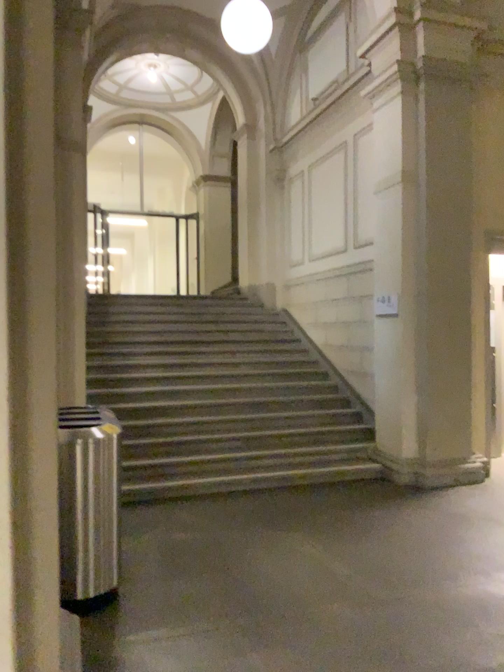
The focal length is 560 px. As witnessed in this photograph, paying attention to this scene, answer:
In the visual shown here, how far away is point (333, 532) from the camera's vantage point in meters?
4.32

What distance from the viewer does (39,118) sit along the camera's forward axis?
2080 millimetres

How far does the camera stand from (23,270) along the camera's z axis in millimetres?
2055

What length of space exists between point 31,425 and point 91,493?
3.83ft

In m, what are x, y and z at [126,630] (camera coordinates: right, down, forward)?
(-0.66, 1.55, 2.94)

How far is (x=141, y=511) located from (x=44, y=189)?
3513mm

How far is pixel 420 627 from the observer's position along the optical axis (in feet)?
9.69

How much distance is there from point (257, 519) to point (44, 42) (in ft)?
12.3

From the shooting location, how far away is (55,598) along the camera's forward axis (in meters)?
2.12

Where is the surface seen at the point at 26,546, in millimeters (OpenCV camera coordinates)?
(-841, 786, 2090)

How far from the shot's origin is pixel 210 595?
3.31 m

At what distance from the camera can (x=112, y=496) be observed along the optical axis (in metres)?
3.26

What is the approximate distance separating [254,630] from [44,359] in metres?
1.84

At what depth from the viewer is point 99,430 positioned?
10.6ft

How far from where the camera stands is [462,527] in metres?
4.43

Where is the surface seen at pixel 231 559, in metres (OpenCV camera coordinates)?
(-0.15, 1.53, 3.84)
